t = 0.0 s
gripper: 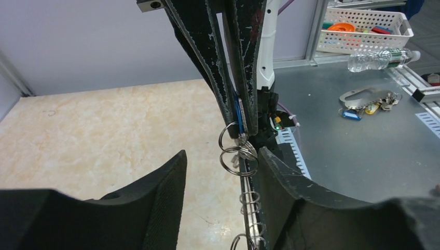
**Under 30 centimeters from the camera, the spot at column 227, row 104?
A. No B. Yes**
B. Yes

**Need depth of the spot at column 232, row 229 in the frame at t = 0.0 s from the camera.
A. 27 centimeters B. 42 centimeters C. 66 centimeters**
B. 42 centimeters

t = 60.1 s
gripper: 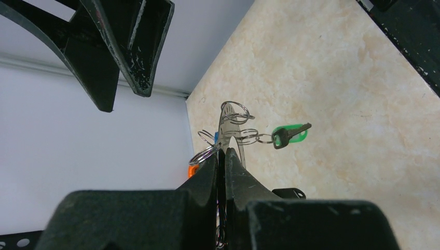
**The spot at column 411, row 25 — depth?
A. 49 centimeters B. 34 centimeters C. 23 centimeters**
B. 34 centimeters

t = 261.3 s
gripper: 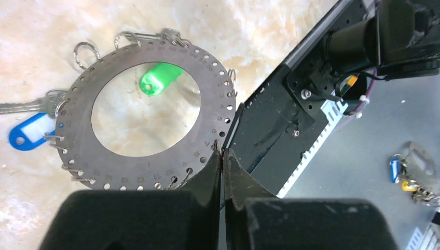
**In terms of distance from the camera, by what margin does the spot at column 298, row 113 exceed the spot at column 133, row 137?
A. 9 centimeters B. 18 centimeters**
A. 9 centimeters

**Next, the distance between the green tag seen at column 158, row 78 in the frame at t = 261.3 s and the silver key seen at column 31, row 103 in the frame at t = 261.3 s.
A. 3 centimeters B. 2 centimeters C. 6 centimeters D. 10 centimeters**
D. 10 centimeters

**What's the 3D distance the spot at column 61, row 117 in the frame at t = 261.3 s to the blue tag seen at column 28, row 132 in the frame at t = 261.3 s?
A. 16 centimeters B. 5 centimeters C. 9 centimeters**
B. 5 centimeters

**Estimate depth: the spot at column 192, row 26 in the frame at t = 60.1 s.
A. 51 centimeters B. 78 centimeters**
B. 78 centimeters

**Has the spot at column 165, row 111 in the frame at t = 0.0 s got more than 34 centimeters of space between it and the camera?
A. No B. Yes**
B. Yes

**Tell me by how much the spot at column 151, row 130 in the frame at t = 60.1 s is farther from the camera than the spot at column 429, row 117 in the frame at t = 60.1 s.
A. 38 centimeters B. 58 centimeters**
B. 58 centimeters

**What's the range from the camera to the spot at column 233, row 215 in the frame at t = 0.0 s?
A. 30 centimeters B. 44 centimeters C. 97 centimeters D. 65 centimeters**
B. 44 centimeters

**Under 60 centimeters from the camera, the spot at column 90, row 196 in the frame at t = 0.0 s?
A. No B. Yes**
B. Yes

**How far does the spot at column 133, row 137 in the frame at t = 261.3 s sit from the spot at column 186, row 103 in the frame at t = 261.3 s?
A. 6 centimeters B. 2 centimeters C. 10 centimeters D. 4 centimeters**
A. 6 centimeters

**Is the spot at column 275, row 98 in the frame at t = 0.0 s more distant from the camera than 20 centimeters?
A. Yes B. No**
A. Yes

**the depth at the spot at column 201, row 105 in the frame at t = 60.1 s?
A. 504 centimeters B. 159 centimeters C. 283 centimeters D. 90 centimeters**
D. 90 centimeters

